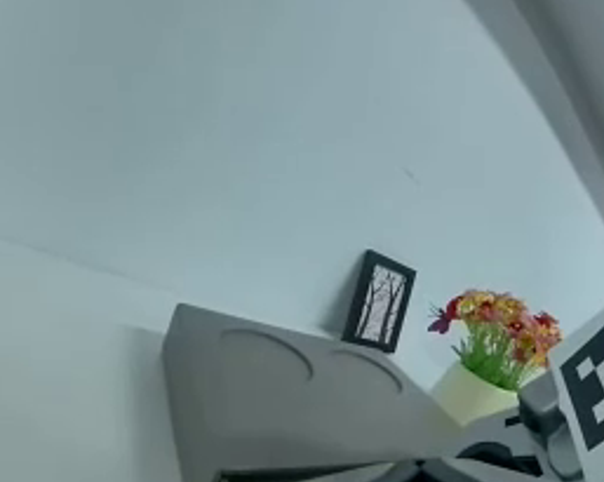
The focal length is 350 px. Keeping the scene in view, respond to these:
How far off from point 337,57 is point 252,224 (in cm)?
24.5

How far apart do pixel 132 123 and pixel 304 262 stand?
0.280m

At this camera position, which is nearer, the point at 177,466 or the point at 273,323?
the point at 177,466

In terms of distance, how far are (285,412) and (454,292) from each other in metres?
0.563

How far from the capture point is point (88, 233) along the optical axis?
0.406m

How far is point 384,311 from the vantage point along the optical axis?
0.570 meters

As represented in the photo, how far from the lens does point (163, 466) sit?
0.206 metres

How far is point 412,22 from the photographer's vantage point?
47.7cm

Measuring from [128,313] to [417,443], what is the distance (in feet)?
0.996

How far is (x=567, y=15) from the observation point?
0.520 meters

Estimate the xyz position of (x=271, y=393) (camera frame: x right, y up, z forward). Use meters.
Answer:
(-0.025, -0.104, 0.238)

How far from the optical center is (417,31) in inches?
19.10

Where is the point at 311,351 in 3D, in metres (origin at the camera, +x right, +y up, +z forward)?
(0.006, -0.103, 0.328)

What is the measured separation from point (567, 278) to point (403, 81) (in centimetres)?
86.6

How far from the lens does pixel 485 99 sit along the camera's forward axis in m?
0.571

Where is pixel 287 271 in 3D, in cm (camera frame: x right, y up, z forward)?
(-2.1, -4.3, 51.7)

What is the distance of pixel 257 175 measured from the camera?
1.525ft

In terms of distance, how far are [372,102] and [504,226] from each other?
426 mm

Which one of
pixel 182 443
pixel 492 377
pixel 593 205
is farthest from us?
pixel 593 205

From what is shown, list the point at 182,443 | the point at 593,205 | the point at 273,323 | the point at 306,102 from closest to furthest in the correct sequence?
the point at 182,443 < the point at 306,102 < the point at 273,323 < the point at 593,205

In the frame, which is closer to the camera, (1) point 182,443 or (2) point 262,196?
(1) point 182,443

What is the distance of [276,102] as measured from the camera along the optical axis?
17.58 inches

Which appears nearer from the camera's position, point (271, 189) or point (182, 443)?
point (182, 443)
